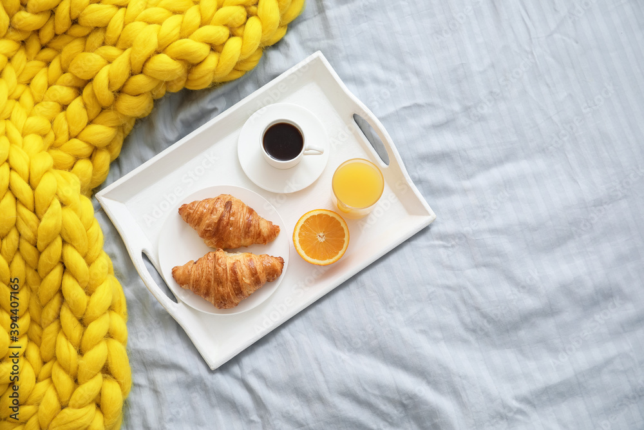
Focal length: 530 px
**Give me the width of the white saucer, please. Round it. Don't use digits.**
thirteen centimetres

**width of the white serving tray? Round it. Don't use digits.**
forty-two centimetres

**What is the Euclidean distance between the white saucer at column 274, row 173 and the white plate at column 194, row 248? Round it. Don't use digits.**
sixteen centimetres

**Compared to 40 centimetres, is the white plate at column 194, row 248 wider?**
no

**What gripper opening do I need for the white coffee cup at column 285, row 144? Round it. Don't use digits.**
seven centimetres

**How far is the croissant at column 227, row 276 from where the picture was taken? Round it. Don't use digits.**
seventy-two centimetres

